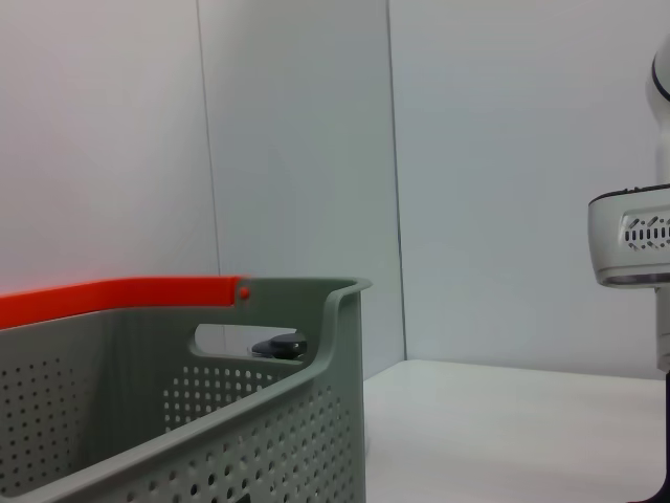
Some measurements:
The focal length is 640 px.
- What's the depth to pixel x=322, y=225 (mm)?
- approximately 782 millimetres
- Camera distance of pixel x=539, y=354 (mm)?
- approximately 869 millimetres
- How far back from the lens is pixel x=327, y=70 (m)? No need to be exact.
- approximately 0.79 metres
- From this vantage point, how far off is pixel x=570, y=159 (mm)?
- approximately 815 millimetres
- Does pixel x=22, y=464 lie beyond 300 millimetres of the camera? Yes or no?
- yes
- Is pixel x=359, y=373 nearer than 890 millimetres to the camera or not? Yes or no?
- yes
